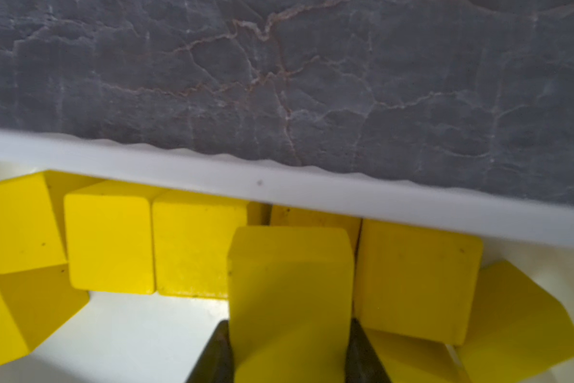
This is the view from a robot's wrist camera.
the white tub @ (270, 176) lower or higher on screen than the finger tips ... higher
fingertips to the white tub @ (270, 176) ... 0.061 metres
